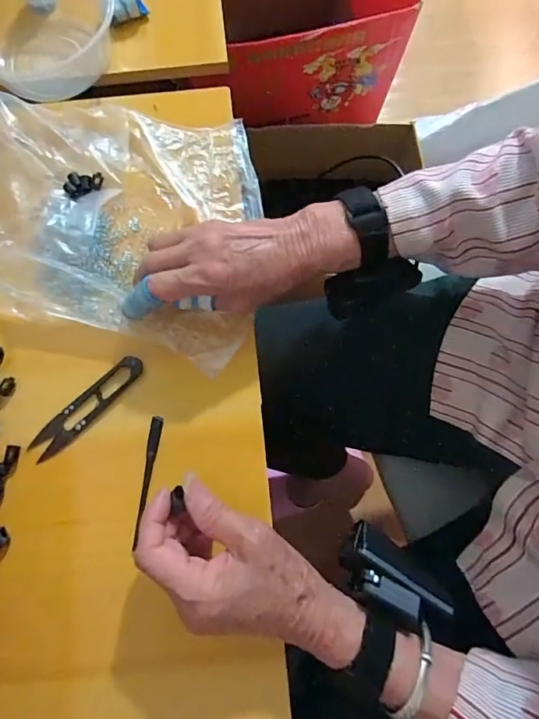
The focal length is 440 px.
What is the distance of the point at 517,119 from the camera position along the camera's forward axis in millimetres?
634

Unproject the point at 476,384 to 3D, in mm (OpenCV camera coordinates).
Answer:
(169, 15, 383)

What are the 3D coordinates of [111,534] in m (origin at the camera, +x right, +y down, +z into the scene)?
(-0.116, 0.122, 0.334)

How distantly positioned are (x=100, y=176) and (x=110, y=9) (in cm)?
17.0

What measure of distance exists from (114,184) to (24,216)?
7.9 cm

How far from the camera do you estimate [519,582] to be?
36.1 centimetres

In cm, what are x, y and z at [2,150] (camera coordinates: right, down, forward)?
(-22.9, -18.1, 34.6)

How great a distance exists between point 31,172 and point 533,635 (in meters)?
0.52

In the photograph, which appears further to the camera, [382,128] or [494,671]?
[382,128]

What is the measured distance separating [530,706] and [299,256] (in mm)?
285

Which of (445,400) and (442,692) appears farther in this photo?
(445,400)

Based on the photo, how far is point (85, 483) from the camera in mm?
339

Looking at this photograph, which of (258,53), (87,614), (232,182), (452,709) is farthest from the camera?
(258,53)

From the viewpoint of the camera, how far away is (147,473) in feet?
1.08

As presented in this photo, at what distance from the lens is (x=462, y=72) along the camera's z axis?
98.5 cm

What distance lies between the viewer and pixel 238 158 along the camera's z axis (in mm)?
371

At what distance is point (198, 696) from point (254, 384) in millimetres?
207

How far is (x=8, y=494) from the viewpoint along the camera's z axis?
33.1cm

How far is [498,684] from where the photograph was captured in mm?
284

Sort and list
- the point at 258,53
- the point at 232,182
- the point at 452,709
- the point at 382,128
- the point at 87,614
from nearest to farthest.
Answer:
1. the point at 452,709
2. the point at 87,614
3. the point at 232,182
4. the point at 258,53
5. the point at 382,128

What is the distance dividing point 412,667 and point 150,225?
0.35 m

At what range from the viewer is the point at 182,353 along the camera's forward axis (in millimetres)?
345

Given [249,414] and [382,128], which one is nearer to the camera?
[249,414]
